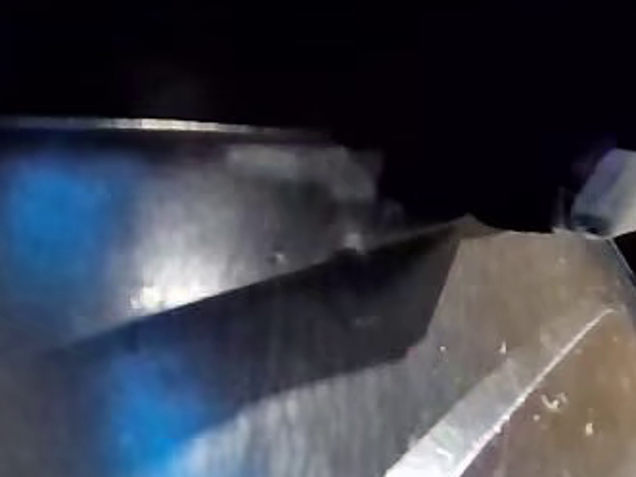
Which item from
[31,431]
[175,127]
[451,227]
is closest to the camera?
[31,431]

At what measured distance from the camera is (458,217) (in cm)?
10.2

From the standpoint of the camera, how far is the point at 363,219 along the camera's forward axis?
0.090 m

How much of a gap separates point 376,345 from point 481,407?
1.10 inches

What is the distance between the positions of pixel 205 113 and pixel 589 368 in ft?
0.340

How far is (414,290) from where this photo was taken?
0.098 m

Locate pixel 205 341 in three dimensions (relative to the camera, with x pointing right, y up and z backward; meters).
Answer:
(-0.013, -0.012, -0.067)

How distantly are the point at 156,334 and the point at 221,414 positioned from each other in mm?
12

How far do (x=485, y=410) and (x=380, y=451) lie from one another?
30 millimetres

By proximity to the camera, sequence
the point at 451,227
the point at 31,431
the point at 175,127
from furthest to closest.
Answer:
the point at 451,227, the point at 175,127, the point at 31,431

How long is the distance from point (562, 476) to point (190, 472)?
3.13 inches

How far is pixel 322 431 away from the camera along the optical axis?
0.075m

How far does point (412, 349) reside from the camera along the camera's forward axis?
9.3 centimetres

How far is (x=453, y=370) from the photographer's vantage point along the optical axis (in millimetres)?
99

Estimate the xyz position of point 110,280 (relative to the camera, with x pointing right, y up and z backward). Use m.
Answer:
(-0.022, -0.004, -0.061)

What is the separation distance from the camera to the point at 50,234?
0.058 metres

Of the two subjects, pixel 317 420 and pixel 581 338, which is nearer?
pixel 317 420

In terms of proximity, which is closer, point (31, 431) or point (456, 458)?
point (31, 431)

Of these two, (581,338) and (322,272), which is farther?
(581,338)

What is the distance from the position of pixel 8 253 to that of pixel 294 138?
0.132 feet

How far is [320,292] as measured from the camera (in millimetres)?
83

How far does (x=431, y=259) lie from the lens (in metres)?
0.104

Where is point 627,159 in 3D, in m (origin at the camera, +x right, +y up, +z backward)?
(0.037, 0.009, -0.080)
